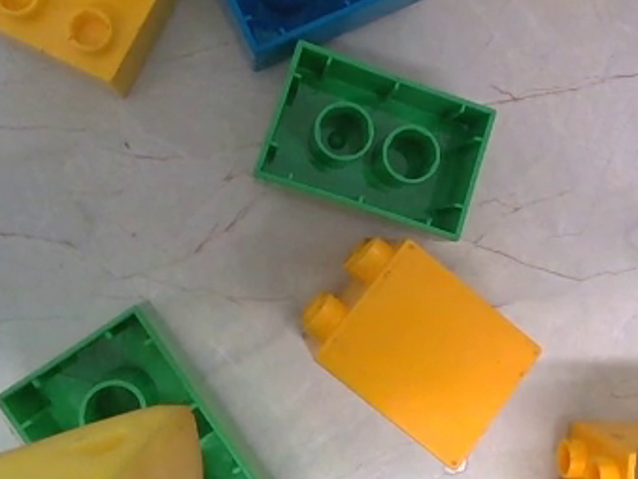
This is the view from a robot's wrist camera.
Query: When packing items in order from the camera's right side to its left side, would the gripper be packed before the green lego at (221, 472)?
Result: Yes.
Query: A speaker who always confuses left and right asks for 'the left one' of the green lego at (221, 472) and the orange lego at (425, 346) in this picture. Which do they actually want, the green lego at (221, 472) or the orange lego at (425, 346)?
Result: The orange lego.
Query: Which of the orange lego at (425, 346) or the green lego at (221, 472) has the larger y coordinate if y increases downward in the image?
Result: The green lego.
